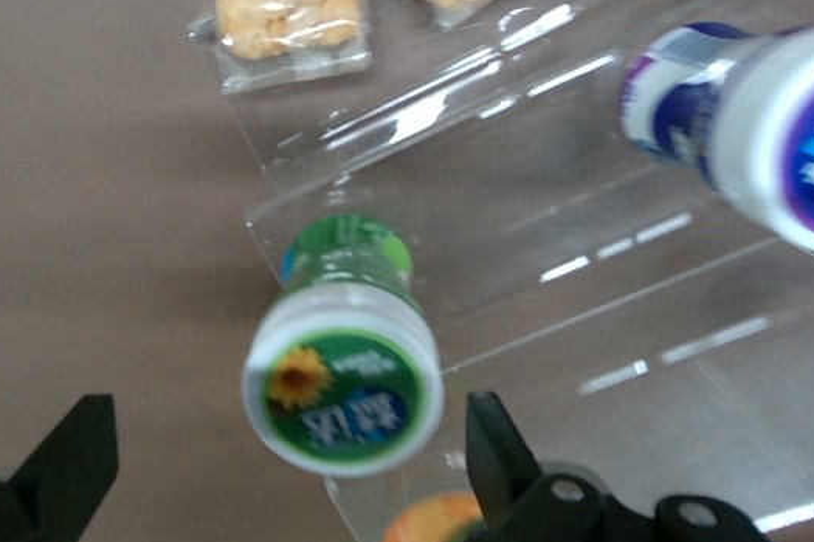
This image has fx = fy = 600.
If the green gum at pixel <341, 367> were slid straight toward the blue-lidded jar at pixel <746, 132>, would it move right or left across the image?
right
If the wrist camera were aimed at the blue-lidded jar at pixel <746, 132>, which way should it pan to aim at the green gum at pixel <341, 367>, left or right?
left
